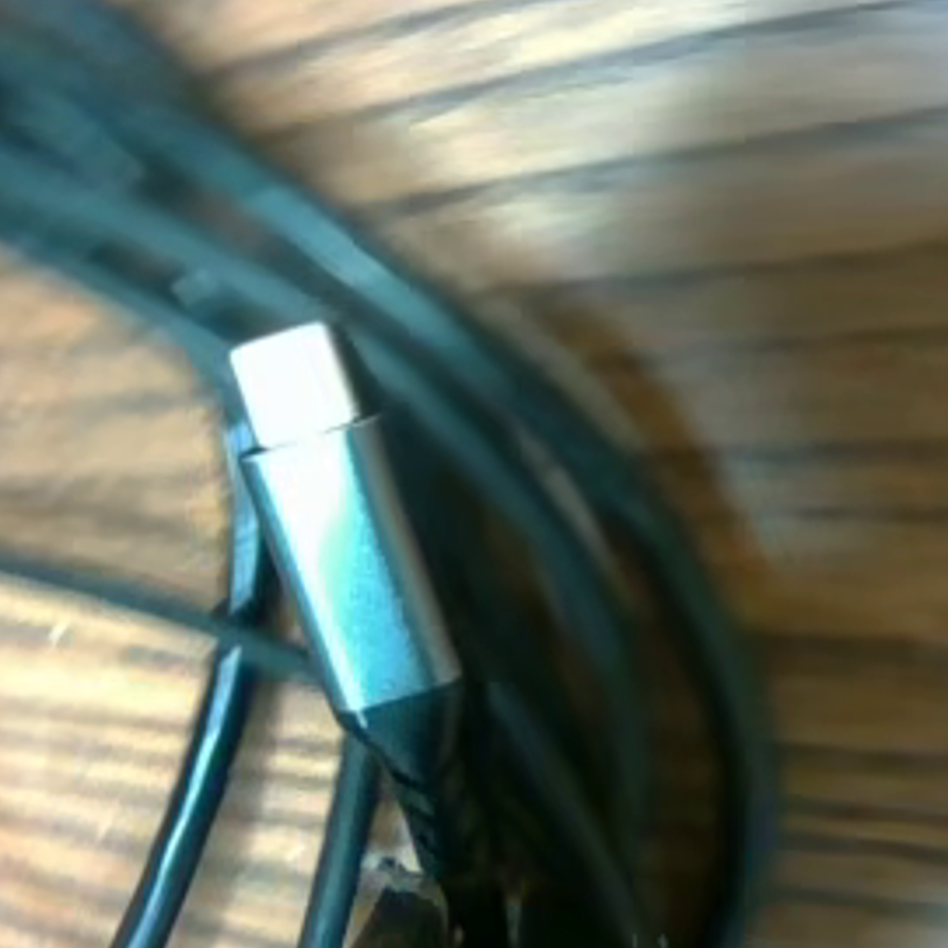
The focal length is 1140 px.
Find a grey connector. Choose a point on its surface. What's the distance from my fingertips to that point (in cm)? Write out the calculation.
Where the fingertips would meet: at (509, 939), depth ≈ 9.5 cm
Grey connector: at (323, 487), depth ≈ 8.1 cm
Ahead = object depth - fingertip depth = 8.1 - 9.5 = -1.4 cm
Right of the fingertips ≈ -1.3 cm
Down from the fingertips ≈ -3.7 cm
Total distance = √(ahead² + right² + down²) = √((-1.4)² + (-1.3)² + (-3.7)²) = 4.2 cm
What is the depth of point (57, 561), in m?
0.114
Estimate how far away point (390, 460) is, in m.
0.082
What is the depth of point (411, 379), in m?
0.093
